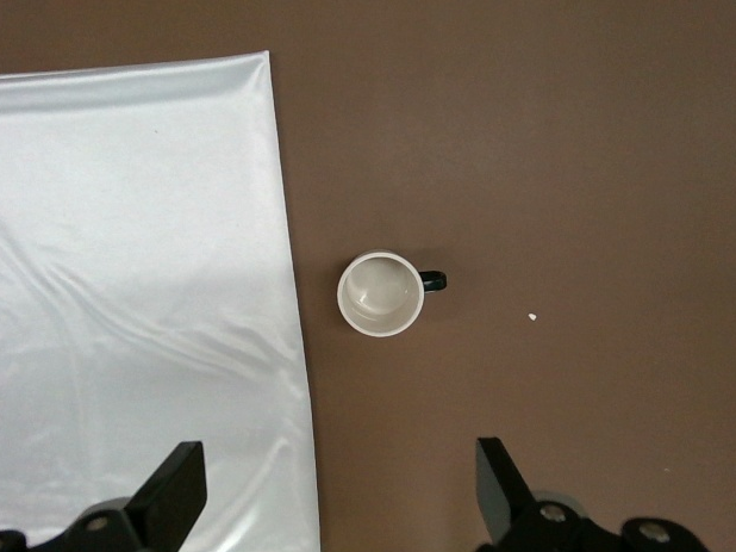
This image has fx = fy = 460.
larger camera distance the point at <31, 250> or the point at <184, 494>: The point at <31, 250>.
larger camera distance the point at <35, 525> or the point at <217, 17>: The point at <35, 525>.
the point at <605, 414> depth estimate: 612 millimeters.
